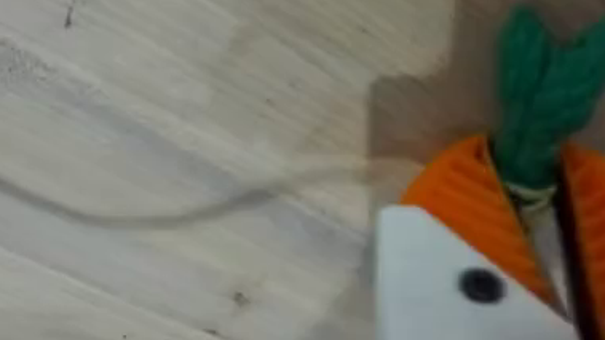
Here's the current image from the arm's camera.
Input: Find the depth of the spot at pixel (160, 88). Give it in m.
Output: I'd estimate 0.178 meters.
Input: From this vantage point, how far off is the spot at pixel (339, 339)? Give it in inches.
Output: The spot at pixel (339, 339) sits about 9.1 inches away.
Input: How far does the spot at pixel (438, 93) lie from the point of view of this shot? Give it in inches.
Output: It's roughly 6.6 inches from the lens.
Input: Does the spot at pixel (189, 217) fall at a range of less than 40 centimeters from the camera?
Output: yep
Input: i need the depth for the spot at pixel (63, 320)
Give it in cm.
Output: Looks like 24.1 centimeters.
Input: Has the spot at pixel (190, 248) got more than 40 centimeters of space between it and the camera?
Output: nope
